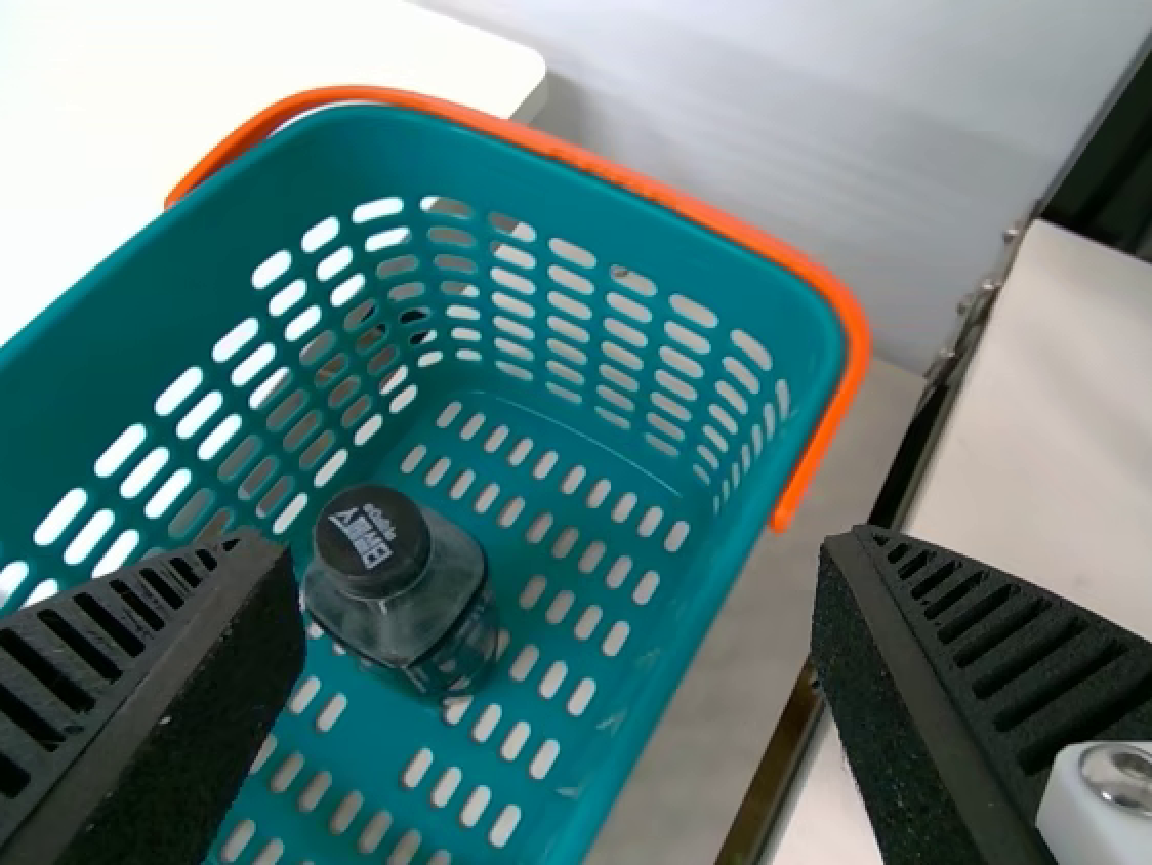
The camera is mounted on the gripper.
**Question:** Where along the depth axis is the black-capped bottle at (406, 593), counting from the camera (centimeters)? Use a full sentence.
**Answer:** Looking through the camera, the black-capped bottle at (406, 593) is about 30.5 centimeters away.

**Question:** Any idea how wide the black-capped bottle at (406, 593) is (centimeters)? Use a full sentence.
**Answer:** The black-capped bottle at (406, 593) is approximately 6.5 centimeters in width.

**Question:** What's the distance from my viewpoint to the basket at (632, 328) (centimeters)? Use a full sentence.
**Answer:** Relative to the camera, the basket at (632, 328) sits at a depth of 41.3 centimeters.

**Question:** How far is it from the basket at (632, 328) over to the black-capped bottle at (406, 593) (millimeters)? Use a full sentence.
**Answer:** The estimated distance from the black-capped bottle at (406, 593) to the basket at (632, 328) is 185 millimeters.

